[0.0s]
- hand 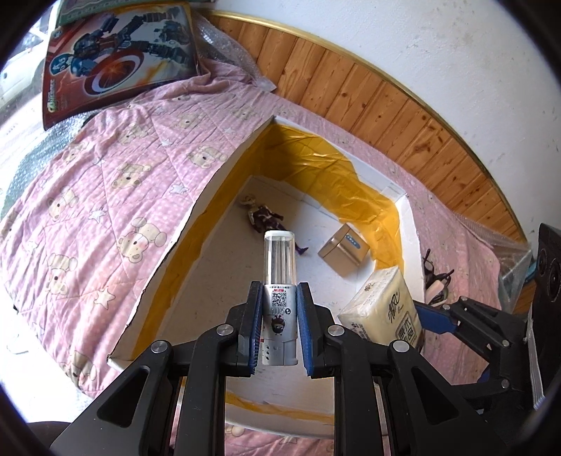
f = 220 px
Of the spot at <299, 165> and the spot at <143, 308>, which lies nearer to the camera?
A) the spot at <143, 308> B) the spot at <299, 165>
A
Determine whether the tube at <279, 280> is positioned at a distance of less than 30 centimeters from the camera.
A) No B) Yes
B
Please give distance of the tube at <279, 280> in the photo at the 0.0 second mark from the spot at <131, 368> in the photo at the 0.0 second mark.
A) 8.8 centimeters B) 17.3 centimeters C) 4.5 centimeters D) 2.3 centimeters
A
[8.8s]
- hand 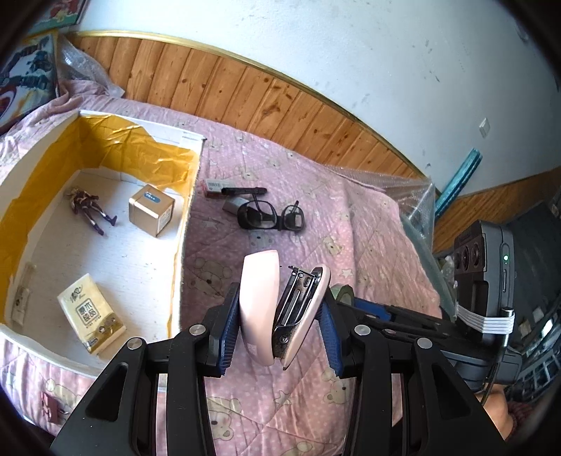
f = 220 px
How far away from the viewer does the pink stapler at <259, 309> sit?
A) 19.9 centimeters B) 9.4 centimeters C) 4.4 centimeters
B
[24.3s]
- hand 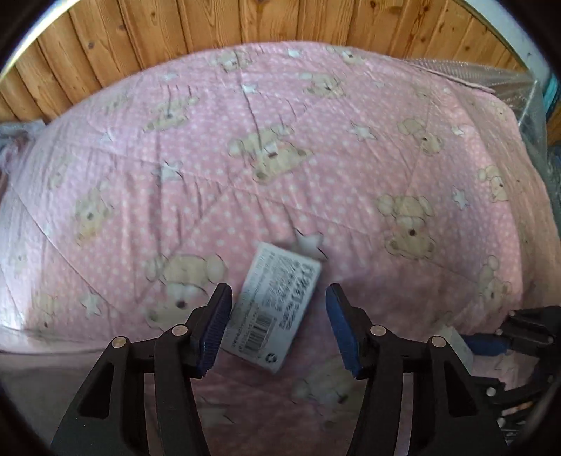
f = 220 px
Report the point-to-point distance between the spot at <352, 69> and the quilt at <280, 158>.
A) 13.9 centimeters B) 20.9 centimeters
B
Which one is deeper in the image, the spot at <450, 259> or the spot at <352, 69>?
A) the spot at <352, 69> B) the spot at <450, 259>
A
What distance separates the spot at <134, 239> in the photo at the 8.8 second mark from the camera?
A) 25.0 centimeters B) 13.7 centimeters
A
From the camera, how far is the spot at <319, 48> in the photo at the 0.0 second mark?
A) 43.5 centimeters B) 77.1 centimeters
A
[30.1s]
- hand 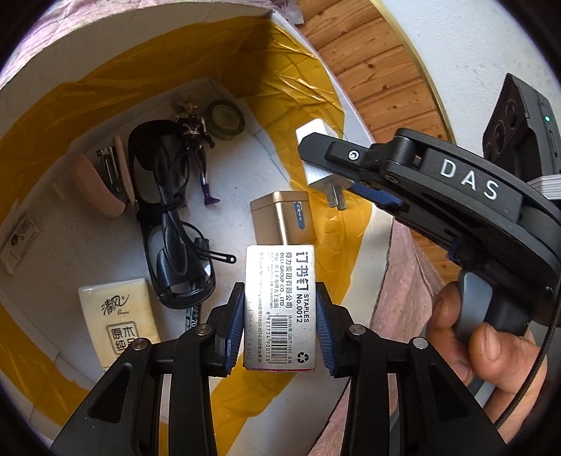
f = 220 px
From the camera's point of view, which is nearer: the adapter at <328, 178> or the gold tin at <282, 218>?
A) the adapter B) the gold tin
A
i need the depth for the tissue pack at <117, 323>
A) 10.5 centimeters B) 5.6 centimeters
A
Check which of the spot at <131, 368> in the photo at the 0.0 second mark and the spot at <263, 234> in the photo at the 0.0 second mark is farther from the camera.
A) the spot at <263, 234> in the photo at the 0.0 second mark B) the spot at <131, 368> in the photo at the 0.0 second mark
A
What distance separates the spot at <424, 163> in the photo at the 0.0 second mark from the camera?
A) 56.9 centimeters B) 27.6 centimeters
A
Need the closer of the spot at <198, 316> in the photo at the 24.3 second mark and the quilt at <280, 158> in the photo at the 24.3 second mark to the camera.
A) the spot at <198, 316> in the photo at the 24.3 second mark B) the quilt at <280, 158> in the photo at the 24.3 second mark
A
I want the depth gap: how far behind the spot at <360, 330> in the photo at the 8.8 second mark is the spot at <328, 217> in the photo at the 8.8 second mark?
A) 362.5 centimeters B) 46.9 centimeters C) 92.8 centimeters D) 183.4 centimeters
B
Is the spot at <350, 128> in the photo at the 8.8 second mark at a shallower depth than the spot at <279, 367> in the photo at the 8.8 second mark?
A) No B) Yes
A
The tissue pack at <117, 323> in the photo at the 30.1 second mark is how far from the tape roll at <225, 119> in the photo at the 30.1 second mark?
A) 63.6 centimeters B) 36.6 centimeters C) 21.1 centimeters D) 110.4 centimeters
C
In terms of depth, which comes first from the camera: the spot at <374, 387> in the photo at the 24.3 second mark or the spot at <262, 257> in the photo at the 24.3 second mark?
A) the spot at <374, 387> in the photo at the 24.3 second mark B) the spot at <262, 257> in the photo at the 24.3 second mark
A
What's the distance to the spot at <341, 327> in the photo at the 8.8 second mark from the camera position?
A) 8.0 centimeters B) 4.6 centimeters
A
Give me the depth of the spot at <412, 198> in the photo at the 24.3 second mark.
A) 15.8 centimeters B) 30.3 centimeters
A
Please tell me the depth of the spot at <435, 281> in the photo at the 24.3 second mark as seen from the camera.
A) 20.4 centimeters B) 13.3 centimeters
B
